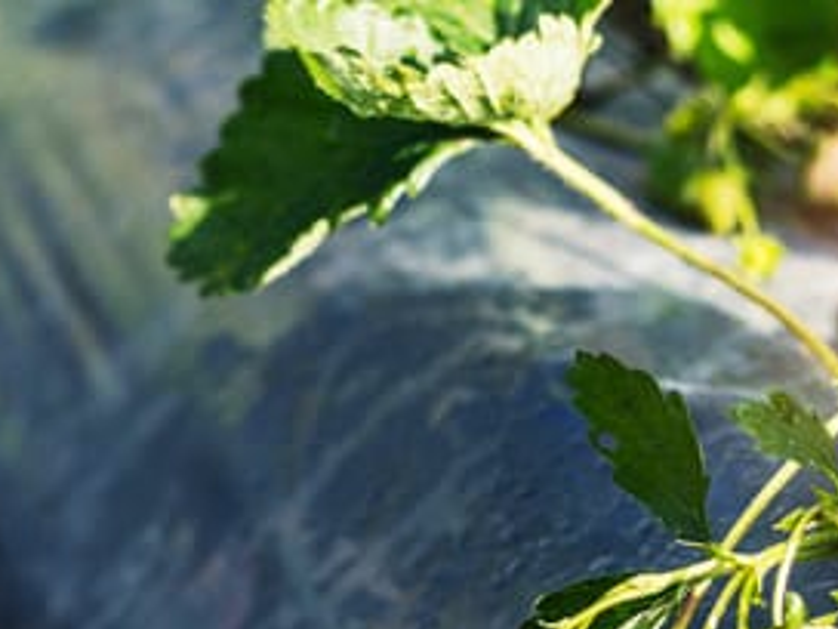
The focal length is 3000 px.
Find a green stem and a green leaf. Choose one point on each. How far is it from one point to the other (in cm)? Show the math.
Green stem: pixel (660, 235), depth ≈ 71.4 cm
Green leaf: pixel (294, 180), depth ≈ 72.2 cm
Gap across the image ≈ 8.9 cm
Depth gap = 72.2 - 71.4 = 0.8 cm
Distance = sqrt(gap across the image^2 + depth gap^2) = sqrt(8.9^2 + 0.8^2) = 8.9 cm
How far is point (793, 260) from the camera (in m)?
0.844
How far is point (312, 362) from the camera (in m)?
0.844
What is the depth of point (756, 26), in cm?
84.7
